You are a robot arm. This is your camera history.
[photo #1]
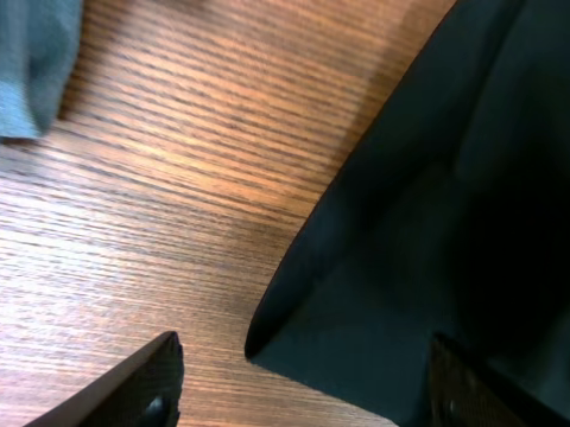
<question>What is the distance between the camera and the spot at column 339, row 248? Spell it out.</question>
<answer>Thirteen centimetres</answer>
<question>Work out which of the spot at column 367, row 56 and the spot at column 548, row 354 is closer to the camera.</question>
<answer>The spot at column 367, row 56</answer>
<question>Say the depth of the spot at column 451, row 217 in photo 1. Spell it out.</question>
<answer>Thirteen centimetres</answer>
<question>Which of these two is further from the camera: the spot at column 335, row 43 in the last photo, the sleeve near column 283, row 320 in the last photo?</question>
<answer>The sleeve near column 283, row 320 in the last photo</answer>
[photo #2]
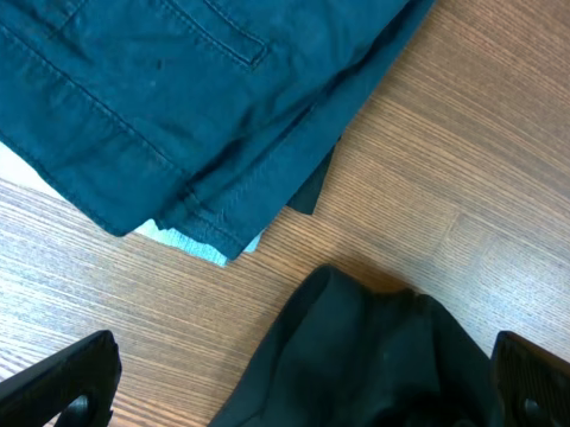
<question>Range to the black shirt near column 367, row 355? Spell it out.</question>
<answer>Twenty-four centimetres</answer>
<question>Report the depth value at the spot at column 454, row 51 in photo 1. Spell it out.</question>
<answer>Eleven centimetres</answer>
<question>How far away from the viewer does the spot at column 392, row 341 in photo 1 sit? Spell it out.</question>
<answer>Fourteen centimetres</answer>
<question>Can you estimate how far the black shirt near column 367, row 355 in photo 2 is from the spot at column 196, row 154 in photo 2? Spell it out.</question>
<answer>Seventeen centimetres</answer>
